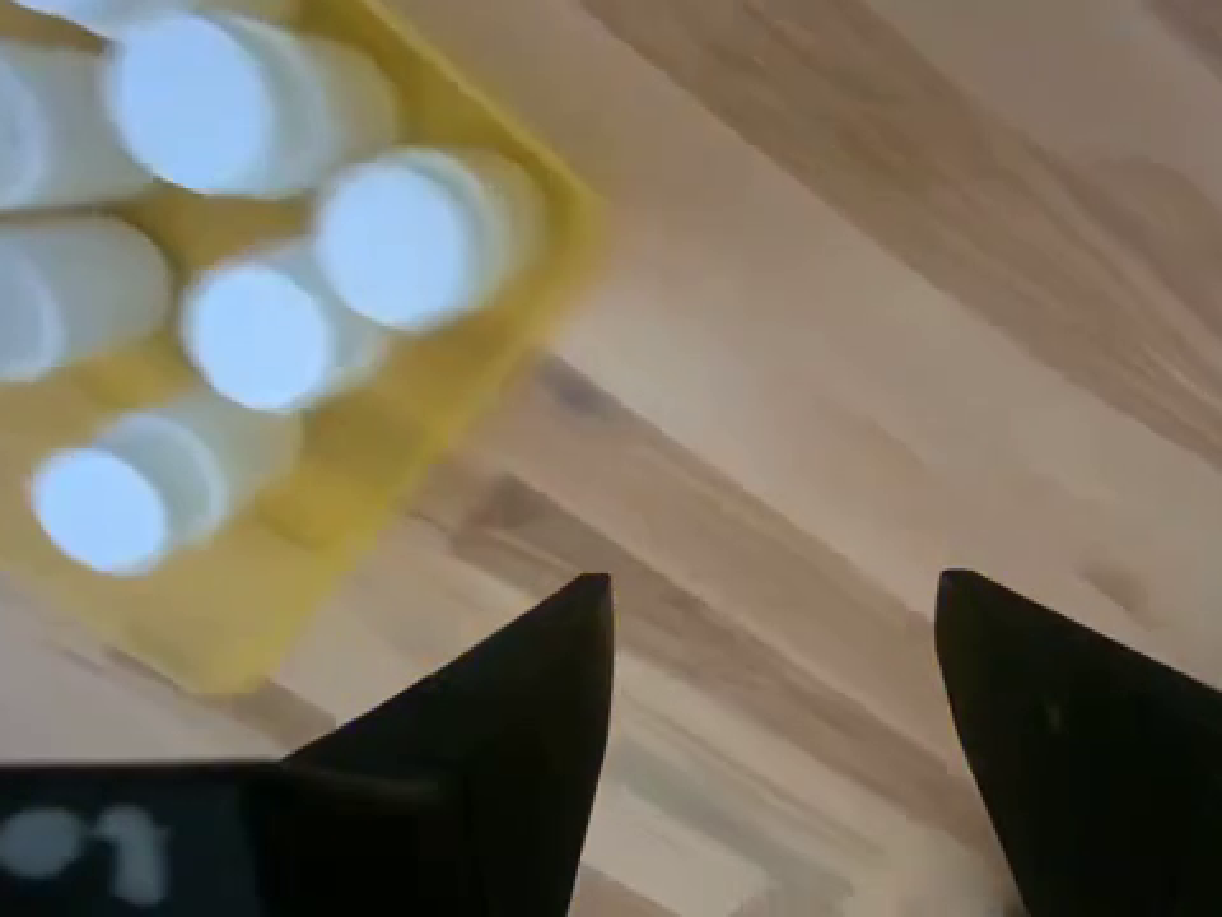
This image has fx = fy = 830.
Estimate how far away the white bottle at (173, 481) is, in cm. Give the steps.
Physical span ~ 3.6 cm
Opposite edges: (136, 414), (205, 539)
Span in the image = sqrt((205 - 136)**2 + (539 - 414)**2) = 143 px
Depth = focal length * physical span / span in the image = 830 * 3.6 / 143 = 20.9 cm
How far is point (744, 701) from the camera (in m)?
0.308
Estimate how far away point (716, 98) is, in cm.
23.3
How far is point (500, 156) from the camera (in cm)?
24.1
